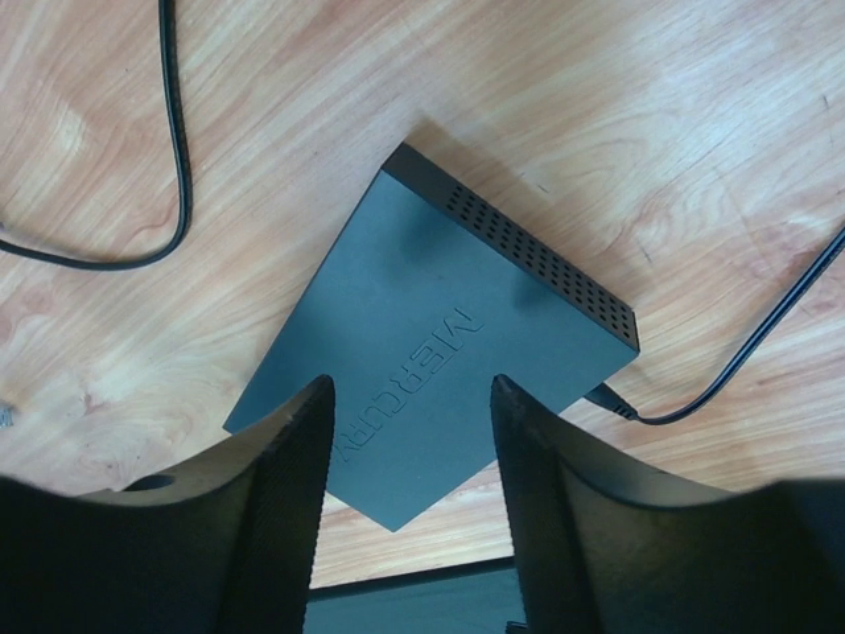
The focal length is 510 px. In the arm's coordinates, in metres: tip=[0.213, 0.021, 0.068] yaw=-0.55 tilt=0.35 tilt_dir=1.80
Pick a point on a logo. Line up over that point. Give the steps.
Logo: at (444, 342)
Going straight down, the gripper lands at: (436, 323)
Error right in the image ≈ 0.002 m
Error up in the image ≈ -0.008 m
Image right, in the arm's axes = (cos(yaw), sin(yaw)) = (cos(-0.55), sin(-0.55)) = (0.853, -0.523)
Image up, in the arm's axes = (-sin(yaw), cos(yaw)) = (0.523, 0.853)
Move = error right × image right + error up × image up = 0.002 × (0.853, -0.523) + (-0.008) × (0.523, 0.853) = (-0.002, -0.008) m
Goal = tip + move = (0.213, 0.021) + (-0.002, -0.008) = (0.211, 0.013) m
Length of the move = √((-0.002)² + (-0.008)²) = 0.008 m
Lined up already (within 0.02 m)? 0.008 < 0.02, so yes
